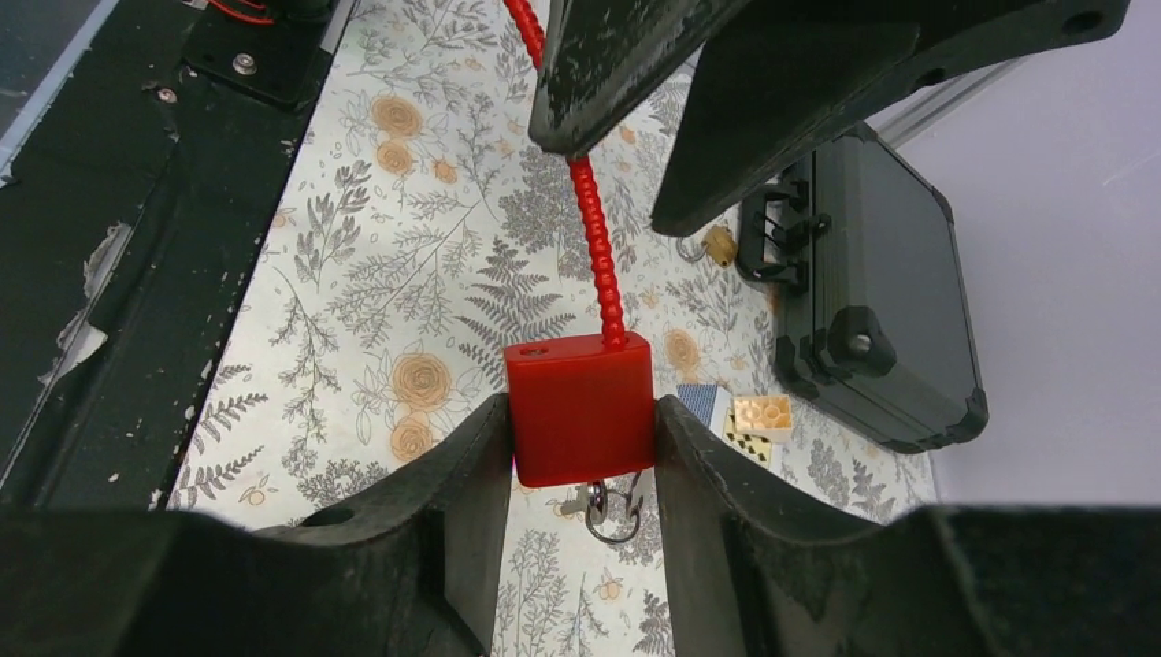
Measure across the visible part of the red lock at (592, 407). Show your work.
Physical size: about 3.2 cm
Endpoints: (512, 416), (653, 401)
Size in the image = sqrt((653 - 512)^2 + (416 - 401)^2) = 142 px
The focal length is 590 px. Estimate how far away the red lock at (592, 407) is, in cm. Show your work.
Distance = focal length * physical size / size in the image = 590 * 3.2 / 142 = 13.3 cm
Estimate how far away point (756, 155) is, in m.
0.16
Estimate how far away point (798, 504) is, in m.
0.08
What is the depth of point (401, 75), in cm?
47.7
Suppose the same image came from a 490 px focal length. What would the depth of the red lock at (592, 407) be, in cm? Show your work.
Distance = focal length * physical size / size in the image = 490 * 3.2 / 142 = 11.0 cm
